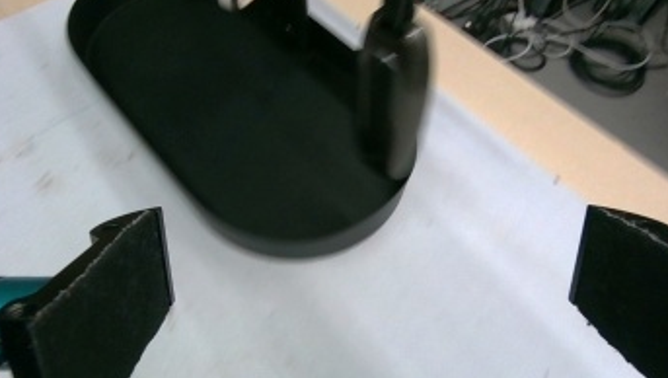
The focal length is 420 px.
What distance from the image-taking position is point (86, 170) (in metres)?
0.277

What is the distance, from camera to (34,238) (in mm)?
251

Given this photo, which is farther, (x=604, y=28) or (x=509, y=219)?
(x=604, y=28)

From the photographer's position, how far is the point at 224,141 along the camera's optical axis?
0.292 m

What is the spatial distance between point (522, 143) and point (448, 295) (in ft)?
0.492

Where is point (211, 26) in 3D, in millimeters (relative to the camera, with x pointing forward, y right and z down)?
(351, -101, -134)

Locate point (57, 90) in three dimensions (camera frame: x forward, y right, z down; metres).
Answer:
(0.311, -0.206, -0.073)

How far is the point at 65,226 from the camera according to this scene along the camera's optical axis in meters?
0.256

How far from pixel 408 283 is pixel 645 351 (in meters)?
0.174

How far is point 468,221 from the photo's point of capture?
0.887ft

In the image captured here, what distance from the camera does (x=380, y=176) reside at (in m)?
0.281

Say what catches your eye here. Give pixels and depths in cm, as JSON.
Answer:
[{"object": "black utensil", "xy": [394, 90], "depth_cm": 20.7}, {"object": "tray", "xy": [234, 110], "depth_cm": 30.6}]

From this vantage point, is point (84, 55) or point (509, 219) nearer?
point (509, 219)

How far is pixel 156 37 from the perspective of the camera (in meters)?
0.342

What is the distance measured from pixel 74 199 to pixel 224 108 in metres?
0.116

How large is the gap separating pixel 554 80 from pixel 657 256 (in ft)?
4.490

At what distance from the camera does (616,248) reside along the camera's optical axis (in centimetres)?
8.2

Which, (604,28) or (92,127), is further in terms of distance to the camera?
(604,28)
